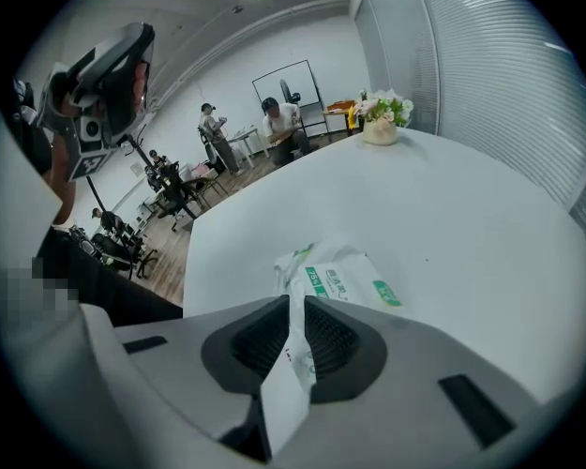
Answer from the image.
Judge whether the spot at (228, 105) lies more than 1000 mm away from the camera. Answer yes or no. yes
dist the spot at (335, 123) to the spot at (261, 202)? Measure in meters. 3.971 m
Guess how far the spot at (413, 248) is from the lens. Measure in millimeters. 169 mm
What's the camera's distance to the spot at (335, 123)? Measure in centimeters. 299.4 cm
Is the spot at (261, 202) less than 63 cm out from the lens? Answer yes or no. yes
